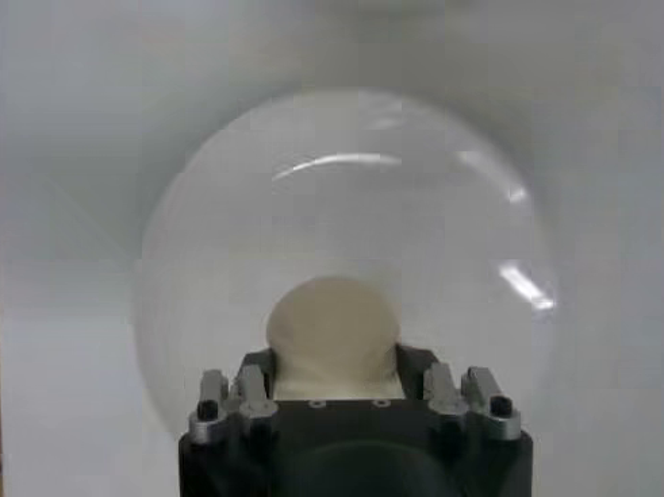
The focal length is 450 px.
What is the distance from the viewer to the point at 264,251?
1.056 ft

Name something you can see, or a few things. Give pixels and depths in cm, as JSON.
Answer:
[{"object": "plate", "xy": [219, 230], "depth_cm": 31.2}]

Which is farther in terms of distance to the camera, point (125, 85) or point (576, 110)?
point (576, 110)

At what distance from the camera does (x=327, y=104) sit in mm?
306

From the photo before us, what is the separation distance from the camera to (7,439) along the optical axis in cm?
30.8

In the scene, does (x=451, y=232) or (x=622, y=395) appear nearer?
(x=451, y=232)

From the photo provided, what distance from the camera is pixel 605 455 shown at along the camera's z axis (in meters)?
0.387

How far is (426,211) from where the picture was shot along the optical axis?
1.110 feet

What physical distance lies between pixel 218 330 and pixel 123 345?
7.1 cm

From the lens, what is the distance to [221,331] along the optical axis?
320 millimetres

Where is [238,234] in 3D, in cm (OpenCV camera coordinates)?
(-6.7, -1.0, 31.6)

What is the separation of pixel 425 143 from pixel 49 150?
0.266 meters

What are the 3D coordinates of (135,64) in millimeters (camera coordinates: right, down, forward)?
(-137, -129, 307)

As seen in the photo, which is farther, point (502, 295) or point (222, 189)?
point (502, 295)

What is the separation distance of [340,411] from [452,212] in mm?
221

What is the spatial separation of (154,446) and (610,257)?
39.1 cm

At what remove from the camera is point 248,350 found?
0.325 m

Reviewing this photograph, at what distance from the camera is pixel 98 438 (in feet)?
1.047
